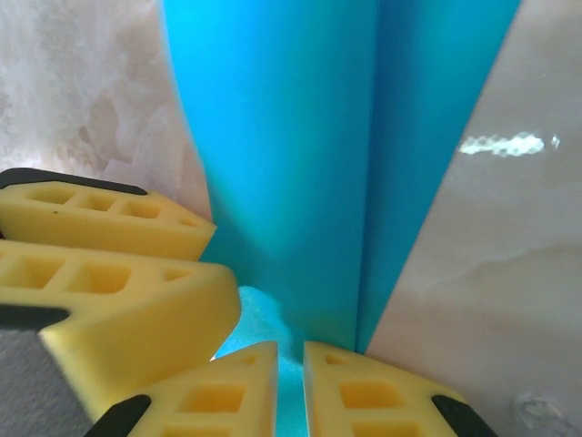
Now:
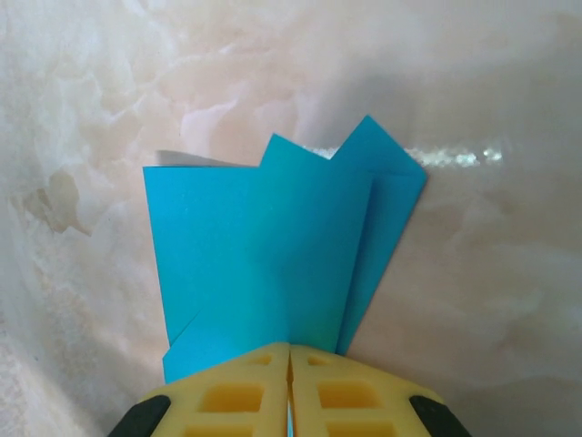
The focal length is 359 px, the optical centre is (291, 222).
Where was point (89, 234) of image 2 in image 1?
[130, 161]
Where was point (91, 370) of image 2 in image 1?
hidden
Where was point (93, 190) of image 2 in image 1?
[131, 106]
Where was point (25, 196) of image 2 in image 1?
[69, 141]
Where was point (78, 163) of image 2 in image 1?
[116, 79]
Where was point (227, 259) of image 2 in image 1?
[286, 131]
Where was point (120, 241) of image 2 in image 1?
[162, 157]
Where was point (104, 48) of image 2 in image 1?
out of view
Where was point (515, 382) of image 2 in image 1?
out of view
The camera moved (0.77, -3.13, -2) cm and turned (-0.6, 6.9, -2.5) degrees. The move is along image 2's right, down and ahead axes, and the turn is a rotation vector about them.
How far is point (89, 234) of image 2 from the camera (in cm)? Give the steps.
Same point in image 1: (130, 161)
Lens distortion: small
With the camera's turn undone = (130, 161) rotated by (0.6, -6.9, 2.5) degrees = (78, 145)
Parallax in y = 145 - 234 = -89 px
Pixels from centre = 145 - 222 = -77 px
Depth = (focal length * move down - pixels from centre * move ahead) / parallax = (359 * (-3.13) - (-77) * (-2)) / (-89) = (-1123.67 - 154) / (-89) = -1277.67 / (-89) = 14.4 cm
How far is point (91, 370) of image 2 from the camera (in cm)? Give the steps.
Same point in image 1: hidden, so can't triangulate
Depth by eye ≈ 17.1 cm
